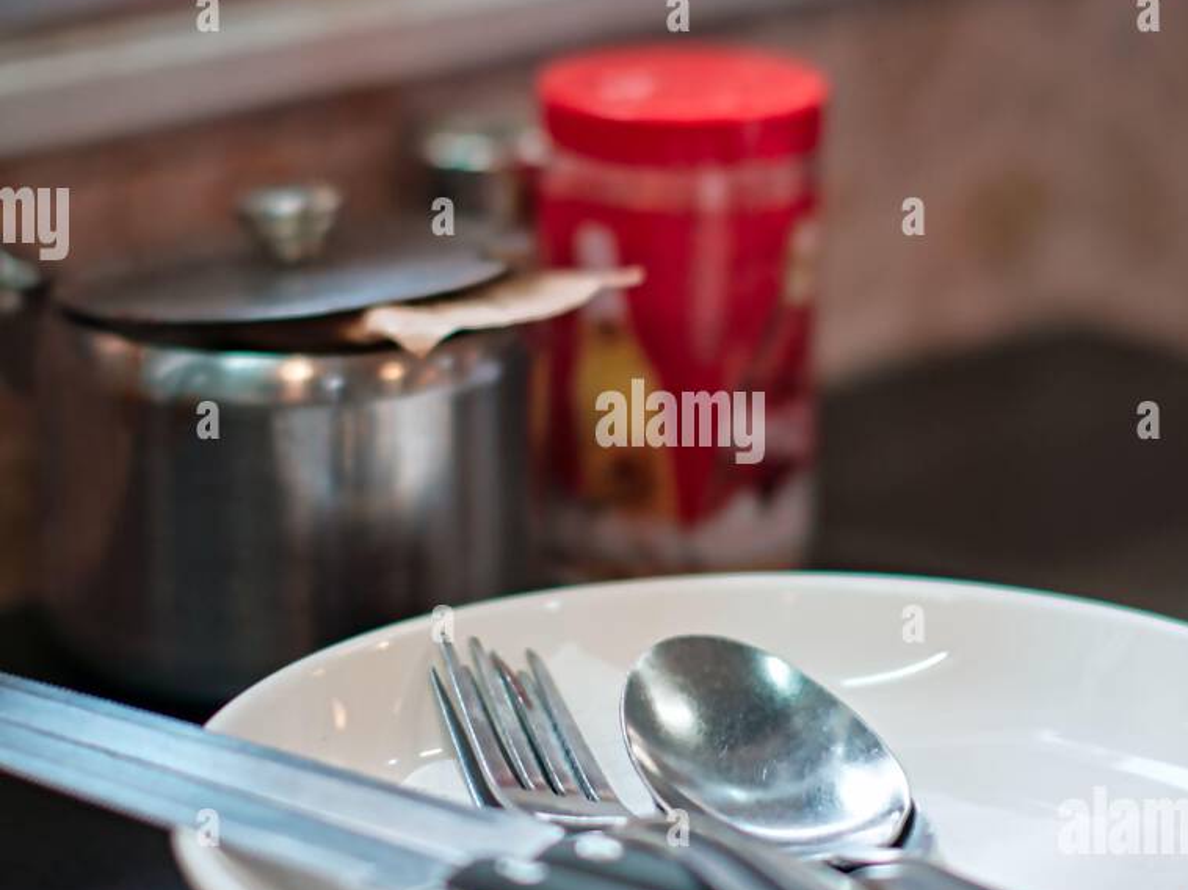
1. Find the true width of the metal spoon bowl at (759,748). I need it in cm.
3.4 cm
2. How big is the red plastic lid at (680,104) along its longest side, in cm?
7.0 cm
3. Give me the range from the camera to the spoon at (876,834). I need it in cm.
69.3 cm
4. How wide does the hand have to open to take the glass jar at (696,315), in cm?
6.3 cm
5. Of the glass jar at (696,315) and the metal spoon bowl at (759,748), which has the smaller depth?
the metal spoon bowl
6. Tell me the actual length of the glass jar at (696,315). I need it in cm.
12.9 cm
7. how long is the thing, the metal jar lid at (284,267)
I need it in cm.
10.2 cm
